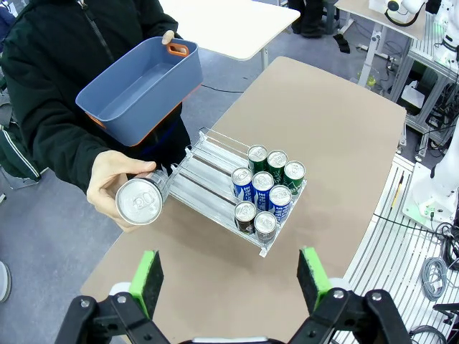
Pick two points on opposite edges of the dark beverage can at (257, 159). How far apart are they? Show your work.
True size: about 4.5 cm
Edges: (248, 159), (266, 159)
Size in pixels = 266 - 248 = 18 px
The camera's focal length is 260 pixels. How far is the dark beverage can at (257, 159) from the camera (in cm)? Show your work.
Distance from the camera = focal length * true size / size in pixels = 260 * 4.5 / 18 = 65.0 cm
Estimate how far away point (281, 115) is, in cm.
87.5
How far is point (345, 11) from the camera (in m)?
2.802
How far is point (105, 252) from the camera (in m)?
1.616
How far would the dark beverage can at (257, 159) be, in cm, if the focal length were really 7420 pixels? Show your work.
Distance from the camera = focal length * true size / size in pixels = 7420 * 4.5 / 18 = 1855.0 cm
